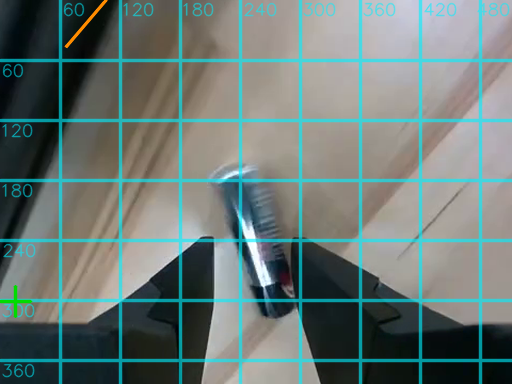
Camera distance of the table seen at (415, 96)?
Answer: Estimated at 9.3 cm.
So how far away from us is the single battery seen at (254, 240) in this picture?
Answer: About 10.2 cm from the camera.
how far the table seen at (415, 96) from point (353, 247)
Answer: That's roughly 4.6 cm.
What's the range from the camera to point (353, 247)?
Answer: The camera is 10.9 cm from point (353, 247).
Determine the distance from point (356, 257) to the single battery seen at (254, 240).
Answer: About 3.3 cm.
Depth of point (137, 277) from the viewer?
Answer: It's roughly 11.4 cm from the lens.
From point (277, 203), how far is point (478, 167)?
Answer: ~5.6 cm
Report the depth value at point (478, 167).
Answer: Point (478, 167) sits about 9.9 cm away.
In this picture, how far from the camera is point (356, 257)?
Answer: It's roughly 11.0 cm from the lens.
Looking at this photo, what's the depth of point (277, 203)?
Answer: 10.4 cm, roughly.
